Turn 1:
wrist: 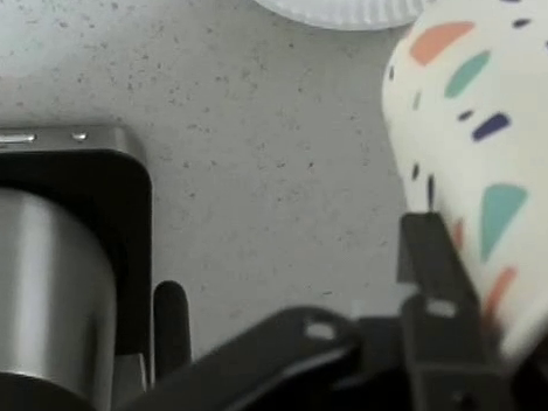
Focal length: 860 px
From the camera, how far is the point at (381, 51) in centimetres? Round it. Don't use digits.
fifty-three centimetres
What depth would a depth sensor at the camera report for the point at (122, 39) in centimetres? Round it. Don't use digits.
fifty centimetres
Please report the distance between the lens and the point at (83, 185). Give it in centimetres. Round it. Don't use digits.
fifty-one centimetres
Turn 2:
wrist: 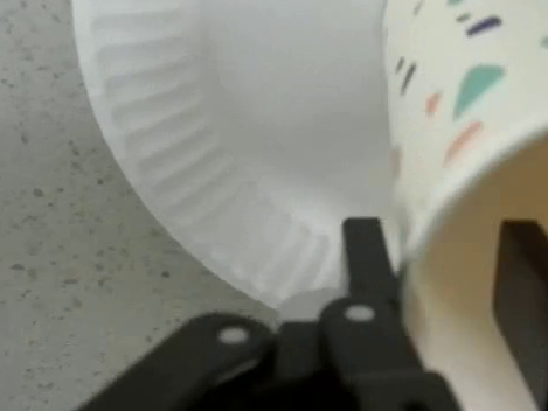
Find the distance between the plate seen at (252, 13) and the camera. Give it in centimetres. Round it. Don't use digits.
twenty-four centimetres
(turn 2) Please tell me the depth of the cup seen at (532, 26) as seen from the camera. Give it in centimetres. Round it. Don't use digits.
fifteen centimetres
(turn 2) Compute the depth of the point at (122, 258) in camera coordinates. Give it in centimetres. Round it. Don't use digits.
twenty-nine centimetres
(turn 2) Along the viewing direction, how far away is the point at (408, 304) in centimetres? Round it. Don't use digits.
fourteen centimetres
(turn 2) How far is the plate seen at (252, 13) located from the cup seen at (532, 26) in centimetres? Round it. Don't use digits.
ten centimetres
